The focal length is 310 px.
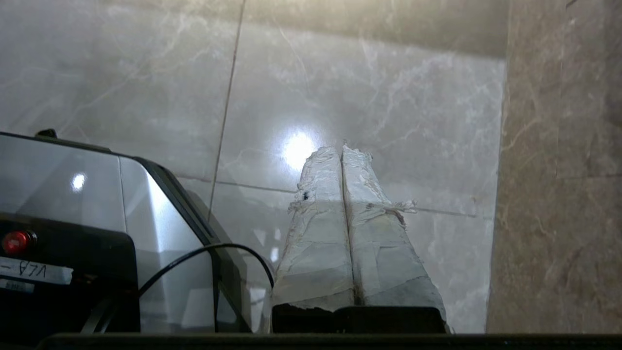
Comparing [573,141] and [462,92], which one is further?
[462,92]

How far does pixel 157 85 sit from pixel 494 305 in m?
0.79

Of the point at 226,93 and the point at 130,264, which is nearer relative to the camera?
the point at 130,264

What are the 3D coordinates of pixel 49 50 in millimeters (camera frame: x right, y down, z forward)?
(-520, -249, 613)

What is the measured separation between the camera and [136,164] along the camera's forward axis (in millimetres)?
368

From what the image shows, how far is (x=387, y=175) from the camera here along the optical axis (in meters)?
0.62

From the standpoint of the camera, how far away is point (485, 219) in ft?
2.04

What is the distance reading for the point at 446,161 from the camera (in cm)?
63.0

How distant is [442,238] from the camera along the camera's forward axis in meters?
0.61

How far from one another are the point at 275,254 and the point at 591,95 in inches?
22.62

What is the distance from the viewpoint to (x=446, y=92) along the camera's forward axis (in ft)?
2.12

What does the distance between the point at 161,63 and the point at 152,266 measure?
1.431 feet

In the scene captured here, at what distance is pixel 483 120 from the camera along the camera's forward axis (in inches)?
25.32

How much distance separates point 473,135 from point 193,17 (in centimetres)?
62.2

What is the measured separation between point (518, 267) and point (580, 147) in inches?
8.97

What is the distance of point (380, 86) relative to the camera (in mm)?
641

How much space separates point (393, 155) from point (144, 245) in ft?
1.52

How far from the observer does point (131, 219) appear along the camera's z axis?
1.194 feet

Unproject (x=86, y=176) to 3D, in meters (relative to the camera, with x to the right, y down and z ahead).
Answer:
(-0.263, 0.000, 0.362)

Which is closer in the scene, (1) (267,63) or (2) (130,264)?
(2) (130,264)

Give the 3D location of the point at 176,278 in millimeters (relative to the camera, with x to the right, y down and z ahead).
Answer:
(-159, 119, 365)
